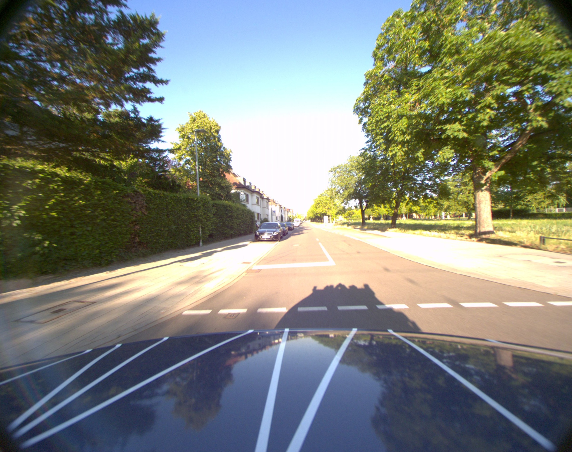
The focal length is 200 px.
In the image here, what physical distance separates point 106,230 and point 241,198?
1012 inches

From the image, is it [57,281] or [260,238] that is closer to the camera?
[57,281]

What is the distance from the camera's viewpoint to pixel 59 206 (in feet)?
16.6

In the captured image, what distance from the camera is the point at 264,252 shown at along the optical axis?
36.6 ft

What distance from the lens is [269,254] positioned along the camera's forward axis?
10.7m

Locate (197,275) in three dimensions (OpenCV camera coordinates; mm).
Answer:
(-2858, 1517, 6426)

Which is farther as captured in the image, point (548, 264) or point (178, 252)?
point (178, 252)

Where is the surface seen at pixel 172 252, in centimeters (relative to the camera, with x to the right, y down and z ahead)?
(-565, 121, 988)

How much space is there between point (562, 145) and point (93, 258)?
18019mm

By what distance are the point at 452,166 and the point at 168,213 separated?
16975 mm

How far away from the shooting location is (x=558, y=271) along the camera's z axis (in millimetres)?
4953

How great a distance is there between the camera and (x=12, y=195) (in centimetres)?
432

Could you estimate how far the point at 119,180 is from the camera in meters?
9.29

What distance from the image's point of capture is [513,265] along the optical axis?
18.8 ft

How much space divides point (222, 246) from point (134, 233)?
573 cm

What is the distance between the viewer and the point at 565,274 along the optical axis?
4.80m

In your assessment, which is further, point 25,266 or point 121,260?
point 121,260

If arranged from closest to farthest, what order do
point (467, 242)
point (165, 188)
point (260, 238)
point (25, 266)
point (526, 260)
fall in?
point (25, 266)
point (526, 260)
point (467, 242)
point (165, 188)
point (260, 238)

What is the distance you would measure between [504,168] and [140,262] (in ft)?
54.4

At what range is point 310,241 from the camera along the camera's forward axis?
15.0m

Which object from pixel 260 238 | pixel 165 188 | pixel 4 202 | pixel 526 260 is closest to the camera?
pixel 4 202

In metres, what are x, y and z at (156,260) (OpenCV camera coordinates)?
(-5.57, 1.38, 8.54)

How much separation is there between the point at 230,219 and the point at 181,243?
6.32 meters
